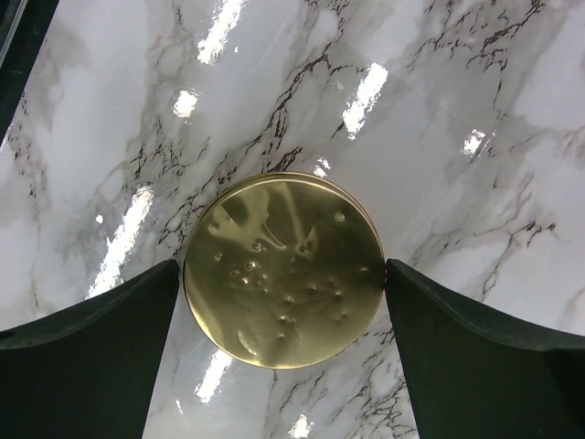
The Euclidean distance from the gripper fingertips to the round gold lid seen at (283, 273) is 0.011 m.
